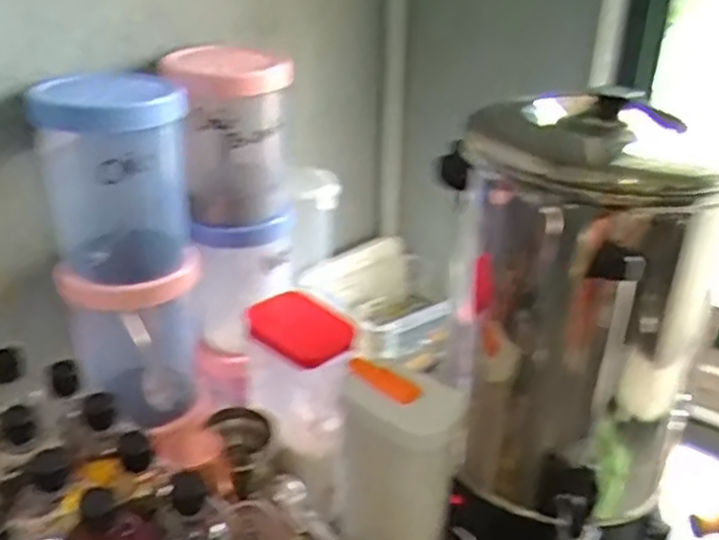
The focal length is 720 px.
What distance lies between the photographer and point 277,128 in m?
0.80

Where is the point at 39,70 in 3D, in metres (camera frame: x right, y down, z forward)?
(-0.300, -0.187, 0.674)

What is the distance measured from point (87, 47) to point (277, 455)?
1.581 feet

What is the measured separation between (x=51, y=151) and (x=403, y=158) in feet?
2.19

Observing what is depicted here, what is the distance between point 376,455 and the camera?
2.335 ft

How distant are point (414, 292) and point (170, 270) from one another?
0.62m

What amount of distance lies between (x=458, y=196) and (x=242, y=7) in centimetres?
39.1

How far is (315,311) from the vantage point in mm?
819

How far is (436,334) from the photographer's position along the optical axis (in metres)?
1.16

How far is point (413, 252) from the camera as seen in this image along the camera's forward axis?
124.7cm

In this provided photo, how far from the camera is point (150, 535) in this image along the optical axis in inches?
22.03

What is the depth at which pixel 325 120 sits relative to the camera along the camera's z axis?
1.21 m

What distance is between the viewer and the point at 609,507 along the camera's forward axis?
0.95 metres

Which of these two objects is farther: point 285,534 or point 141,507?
point 285,534

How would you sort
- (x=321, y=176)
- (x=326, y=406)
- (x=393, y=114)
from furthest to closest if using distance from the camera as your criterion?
(x=393, y=114) > (x=321, y=176) > (x=326, y=406)

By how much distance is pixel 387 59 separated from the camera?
1.13 m

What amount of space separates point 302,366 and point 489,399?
23.5 cm

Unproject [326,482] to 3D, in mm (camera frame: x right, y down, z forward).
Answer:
(-38, 242, 821)

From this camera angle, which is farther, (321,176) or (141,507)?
(321,176)

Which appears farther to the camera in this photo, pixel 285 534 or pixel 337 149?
pixel 337 149

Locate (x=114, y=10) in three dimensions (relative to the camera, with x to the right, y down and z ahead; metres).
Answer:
(-0.240, -0.254, 0.705)

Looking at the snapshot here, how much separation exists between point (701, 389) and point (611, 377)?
0.739 ft

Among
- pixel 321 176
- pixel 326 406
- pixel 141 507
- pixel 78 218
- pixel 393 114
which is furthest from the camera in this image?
pixel 393 114
